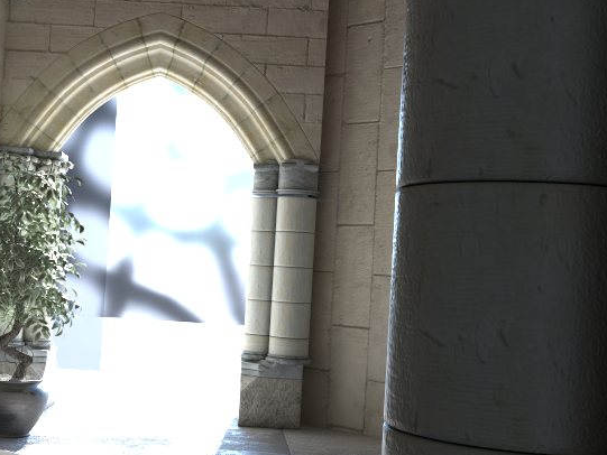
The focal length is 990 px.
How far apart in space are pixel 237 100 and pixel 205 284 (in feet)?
7.11

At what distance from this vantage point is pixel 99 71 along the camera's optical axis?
21.5 feet

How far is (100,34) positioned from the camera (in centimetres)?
651

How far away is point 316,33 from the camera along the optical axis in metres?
6.62

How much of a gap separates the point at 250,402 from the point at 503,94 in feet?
18.7

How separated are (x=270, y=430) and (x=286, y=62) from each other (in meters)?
2.41

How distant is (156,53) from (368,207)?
1.76 metres

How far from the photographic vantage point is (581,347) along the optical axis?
862mm

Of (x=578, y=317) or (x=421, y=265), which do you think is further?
(x=421, y=265)

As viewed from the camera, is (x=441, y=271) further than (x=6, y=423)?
No

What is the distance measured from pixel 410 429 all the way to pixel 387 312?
551 cm

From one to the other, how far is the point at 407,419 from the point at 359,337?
5.63 metres

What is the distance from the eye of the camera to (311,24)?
6.62 metres

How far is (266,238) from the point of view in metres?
6.66

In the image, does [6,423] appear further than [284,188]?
No

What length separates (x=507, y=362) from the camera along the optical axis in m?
0.87

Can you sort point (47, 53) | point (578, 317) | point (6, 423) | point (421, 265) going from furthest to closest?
point (47, 53)
point (6, 423)
point (421, 265)
point (578, 317)

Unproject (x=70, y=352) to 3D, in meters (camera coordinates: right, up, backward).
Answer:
(-2.95, -1.58, -12.37)

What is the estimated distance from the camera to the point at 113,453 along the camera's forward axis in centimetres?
515

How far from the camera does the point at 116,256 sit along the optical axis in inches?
326

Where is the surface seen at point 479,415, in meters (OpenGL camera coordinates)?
(0.15, -0.16, -0.87)

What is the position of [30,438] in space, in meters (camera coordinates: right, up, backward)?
(-1.51, -1.17, -5.40)

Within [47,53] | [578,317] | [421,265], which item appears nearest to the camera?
[578,317]
